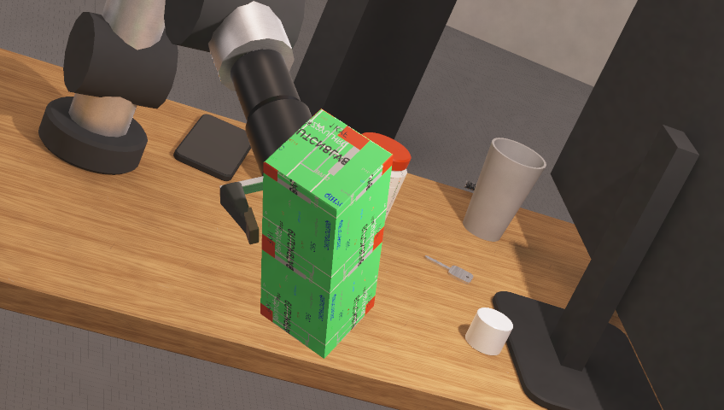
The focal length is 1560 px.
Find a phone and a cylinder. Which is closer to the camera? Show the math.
Phone: pixel (213, 148), depth ≈ 179.3 cm
Cylinder: pixel (488, 331), depth ≈ 161.9 cm
Depths: 161.9 < 179.3
Closer to the camera: cylinder
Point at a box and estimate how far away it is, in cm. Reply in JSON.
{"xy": [323, 231], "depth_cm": 113.2}
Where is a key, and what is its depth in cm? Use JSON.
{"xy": [454, 272], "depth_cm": 177.0}
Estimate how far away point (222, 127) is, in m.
1.854
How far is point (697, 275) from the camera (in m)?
1.487
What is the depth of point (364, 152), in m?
1.134
